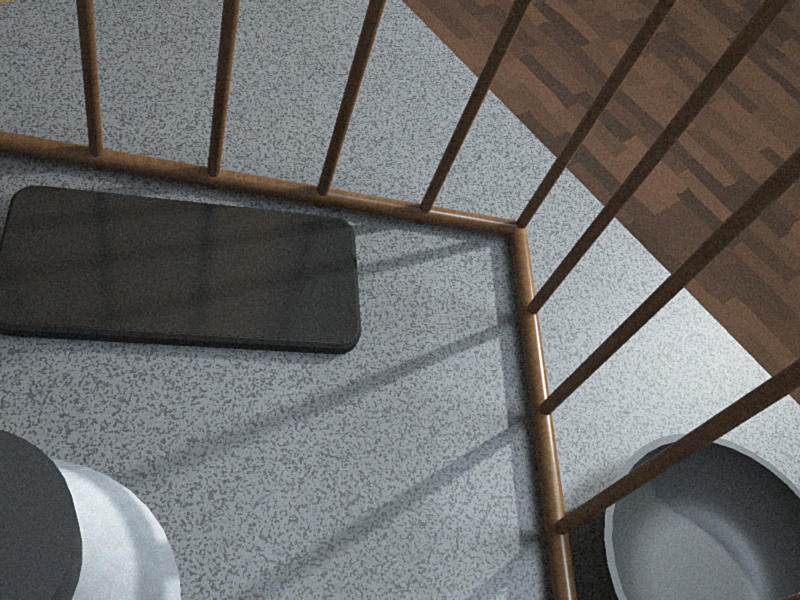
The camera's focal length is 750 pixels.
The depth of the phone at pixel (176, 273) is 30.0 cm.
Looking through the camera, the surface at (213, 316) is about 29.5 cm away.
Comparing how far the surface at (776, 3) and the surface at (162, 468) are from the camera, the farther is the surface at (162, 468).
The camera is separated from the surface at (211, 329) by 29.1 cm.
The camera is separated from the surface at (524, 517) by 29.4 cm.
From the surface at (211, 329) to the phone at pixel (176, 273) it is 2.9 cm.
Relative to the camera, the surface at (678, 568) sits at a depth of 29.6 cm.
